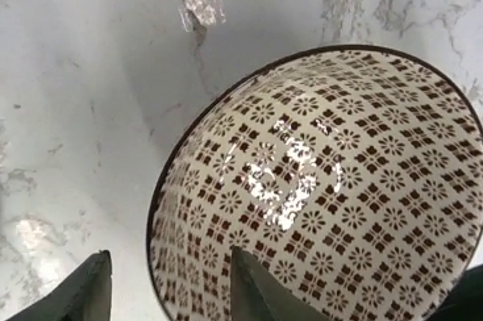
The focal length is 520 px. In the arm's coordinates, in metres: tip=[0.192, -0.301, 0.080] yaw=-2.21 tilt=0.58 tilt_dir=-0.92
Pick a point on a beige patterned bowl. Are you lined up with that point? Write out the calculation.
Beige patterned bowl: pixel (340, 165)
Going straight down, the gripper lands at: (162, 245)
Gap right in the image: about 0.077 m
Gap up in the image: about 0.014 m
Image right, in the arm's axes = (cos(yaw), sin(yaw)) = (cos(-2.21), sin(-2.21)) = (-0.597, -0.803)
Image up, in the arm's axes = (-sin(yaw), cos(yaw)) = (0.803, -0.597)
Move = gap right * image right + gap up * image up = 0.077 * (-0.597, -0.803) + 0.014 * (0.803, -0.597) = (-0.035, -0.070) m
Goal = tip + move = (0.192, -0.301) + (-0.035, -0.070) = (0.157, -0.371) m
Length of the move = sqrt((-0.035)^2 + (-0.070)^2) = 0.078 m
Lined up (within 0.02 m)? 0.078 >= 0.02, so no
